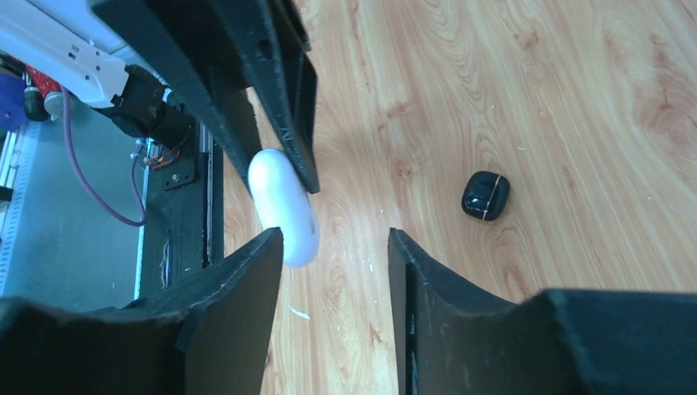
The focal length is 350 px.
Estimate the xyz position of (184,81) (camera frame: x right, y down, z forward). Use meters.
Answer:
(-0.076, -0.054, 0.167)

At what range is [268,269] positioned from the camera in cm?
11.7

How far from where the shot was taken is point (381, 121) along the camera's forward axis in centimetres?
47.8

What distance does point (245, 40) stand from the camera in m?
0.155

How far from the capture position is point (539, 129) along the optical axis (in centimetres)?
39.9

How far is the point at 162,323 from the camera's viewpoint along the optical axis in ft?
0.166

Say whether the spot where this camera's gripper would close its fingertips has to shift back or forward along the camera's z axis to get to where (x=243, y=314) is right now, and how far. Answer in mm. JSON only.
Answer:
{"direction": "back", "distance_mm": 61}

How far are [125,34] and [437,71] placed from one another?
403 mm

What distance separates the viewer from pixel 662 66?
373 mm

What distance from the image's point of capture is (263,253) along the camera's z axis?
11.3 centimetres

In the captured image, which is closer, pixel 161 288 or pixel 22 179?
pixel 161 288

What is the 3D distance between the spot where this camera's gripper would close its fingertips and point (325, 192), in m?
0.327

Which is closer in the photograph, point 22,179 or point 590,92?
point 590,92

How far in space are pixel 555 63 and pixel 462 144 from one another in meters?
0.144

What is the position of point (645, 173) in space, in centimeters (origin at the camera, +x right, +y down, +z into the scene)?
(30.0, -2.2, 34.8)

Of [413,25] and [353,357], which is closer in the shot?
[353,357]

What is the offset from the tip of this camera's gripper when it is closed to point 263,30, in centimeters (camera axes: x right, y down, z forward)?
(-3.0, -9.0, 0.4)

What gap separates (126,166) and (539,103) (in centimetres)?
67.3

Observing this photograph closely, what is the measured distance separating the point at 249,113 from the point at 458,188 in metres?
0.276

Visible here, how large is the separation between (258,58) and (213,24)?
0.111ft

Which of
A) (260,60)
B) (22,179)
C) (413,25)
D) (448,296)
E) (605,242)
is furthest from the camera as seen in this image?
(22,179)

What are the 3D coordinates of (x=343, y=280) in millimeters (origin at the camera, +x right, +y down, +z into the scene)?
(-2, 102, 428)

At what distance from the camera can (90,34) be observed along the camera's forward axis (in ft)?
1.435

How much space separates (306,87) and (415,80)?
0.303 m

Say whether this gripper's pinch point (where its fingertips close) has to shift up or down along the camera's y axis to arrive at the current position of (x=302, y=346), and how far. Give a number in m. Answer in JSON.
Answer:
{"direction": "down", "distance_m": 0.162}

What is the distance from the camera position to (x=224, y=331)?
7.5cm

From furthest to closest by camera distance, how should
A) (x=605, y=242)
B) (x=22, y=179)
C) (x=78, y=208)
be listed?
(x=22, y=179), (x=78, y=208), (x=605, y=242)
